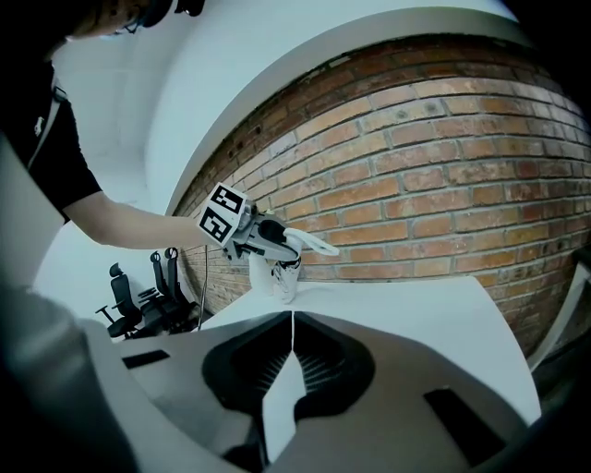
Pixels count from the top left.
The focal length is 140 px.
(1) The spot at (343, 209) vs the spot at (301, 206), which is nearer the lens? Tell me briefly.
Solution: Going with the spot at (343, 209).
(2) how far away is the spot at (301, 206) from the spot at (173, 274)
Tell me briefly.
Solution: About 1.594 metres apart.
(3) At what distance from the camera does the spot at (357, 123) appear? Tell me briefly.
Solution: That's 0.285 metres.
